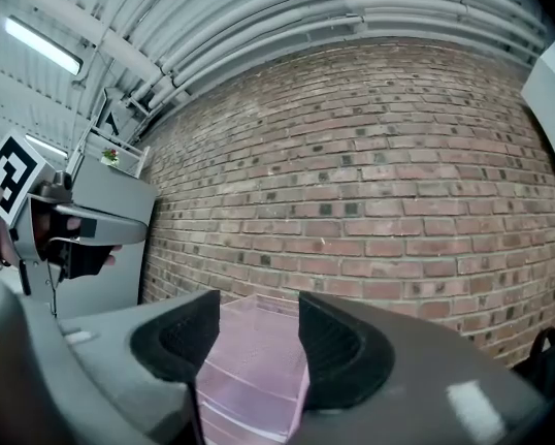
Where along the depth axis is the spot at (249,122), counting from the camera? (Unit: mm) Around 728 mm
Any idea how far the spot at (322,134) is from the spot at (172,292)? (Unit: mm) Around 1022 mm
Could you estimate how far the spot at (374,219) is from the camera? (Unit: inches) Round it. Around 17 in
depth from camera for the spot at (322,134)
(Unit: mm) Around 558 mm
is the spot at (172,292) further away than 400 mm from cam Yes
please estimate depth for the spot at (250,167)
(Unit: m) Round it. Around 0.65 m
